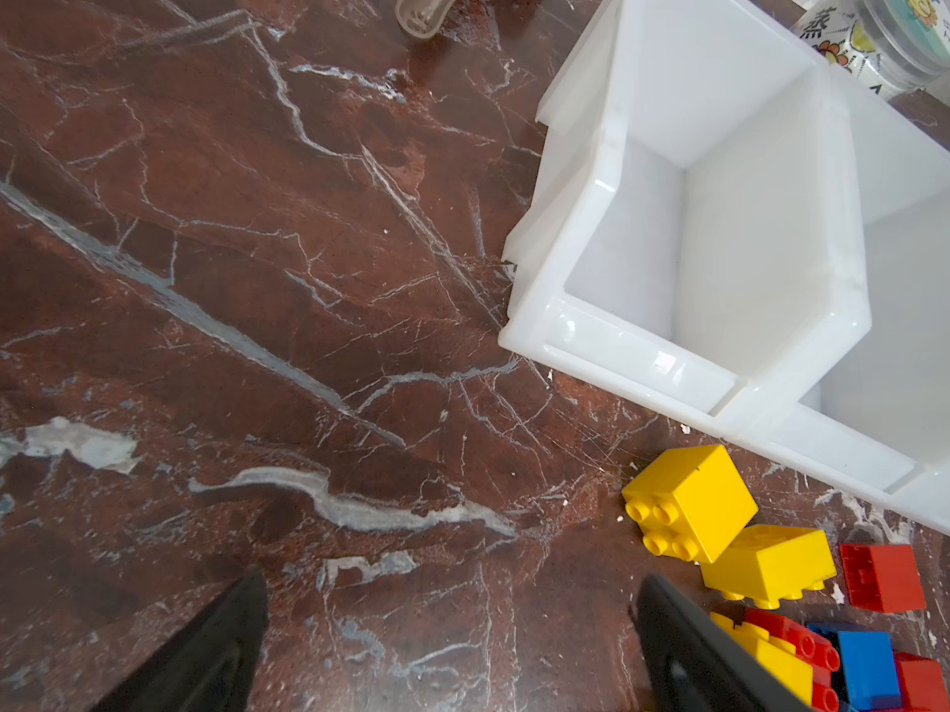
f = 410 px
[request] If I crop a thin strip at a time from the left side, which of the yellow lego at (690, 502) or the blue lego at (865, 683) stays in the picture longer?
[reply] The blue lego
[request] To measure how far the blue lego at (865, 683) is from the gripper, holding the tape's zero end at the blue lego at (865, 683), which way would the tape run as seen from the camera, right or left?
[reply] Left
[request] If the camera had to dodge the glossy yellow studded brick at (771, 650), which way should it dodge, left or right?
[reply] Left
[request] After rotating this photo by 180 degrees, is the yellow lego at (690, 502) to the right or left of the red lego at (881, 576)?
[reply] Right
